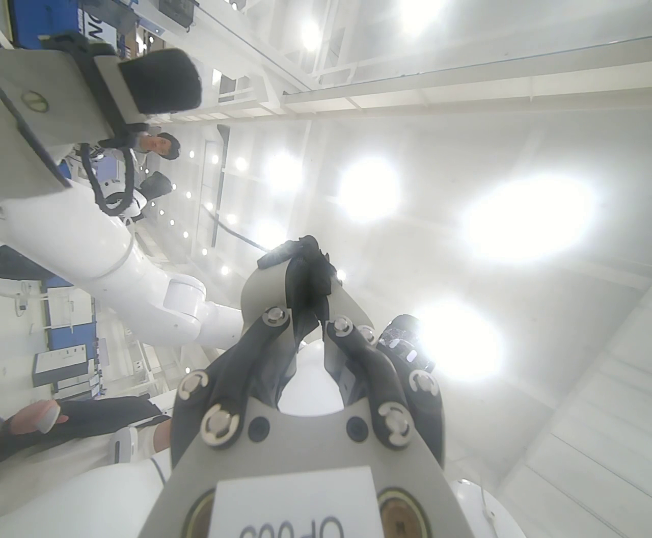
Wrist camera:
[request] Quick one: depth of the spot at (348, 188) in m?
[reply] 5.34 meters.
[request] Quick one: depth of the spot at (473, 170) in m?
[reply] 4.04 meters.
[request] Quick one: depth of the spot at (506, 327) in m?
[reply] 4.07 meters.
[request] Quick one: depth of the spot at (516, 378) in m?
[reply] 4.03 meters.
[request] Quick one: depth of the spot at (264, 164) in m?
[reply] 6.65 meters.
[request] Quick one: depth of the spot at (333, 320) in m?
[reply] 0.09 meters.
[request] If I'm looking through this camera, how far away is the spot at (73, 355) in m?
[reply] 4.38 meters.
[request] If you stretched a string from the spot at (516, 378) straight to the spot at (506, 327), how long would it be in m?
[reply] 0.90 meters.
